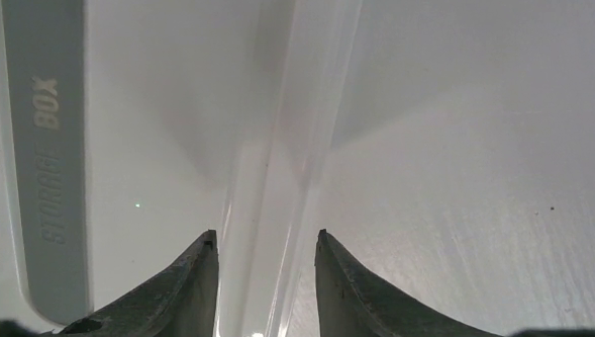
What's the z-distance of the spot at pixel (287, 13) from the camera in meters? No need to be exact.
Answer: 0.16 m
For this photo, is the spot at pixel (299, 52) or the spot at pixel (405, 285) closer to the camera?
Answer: the spot at pixel (299, 52)
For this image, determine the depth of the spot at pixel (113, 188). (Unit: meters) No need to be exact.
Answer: 0.19 m
